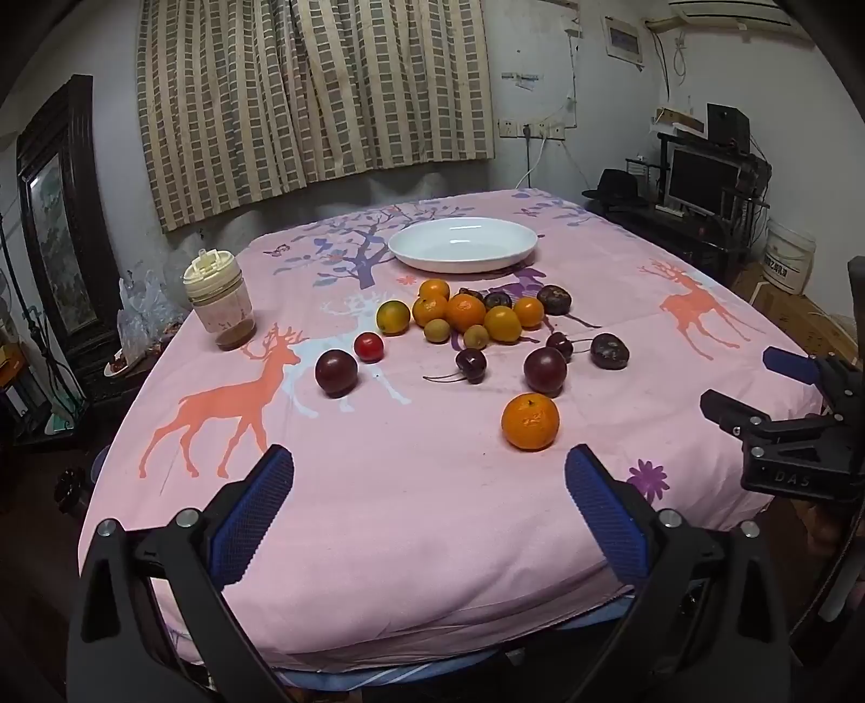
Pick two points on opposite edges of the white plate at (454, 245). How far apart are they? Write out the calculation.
Physical size ≈ 25.5 cm
Opposite edges: (388, 245), (536, 245)
Size in the image = 536 − 388 = 148 px
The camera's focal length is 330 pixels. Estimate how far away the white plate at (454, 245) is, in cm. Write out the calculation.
Depth = focal length × physical size / size in the image = 330 × 25.5 / 148 = 56.9 cm
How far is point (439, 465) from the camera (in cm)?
23.3
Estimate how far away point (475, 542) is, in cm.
17.7
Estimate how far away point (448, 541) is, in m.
0.180
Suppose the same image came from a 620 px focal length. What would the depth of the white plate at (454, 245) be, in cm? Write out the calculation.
Depth = focal length × physical size / size in the image = 620 × 25.5 / 148 = 106.8 cm
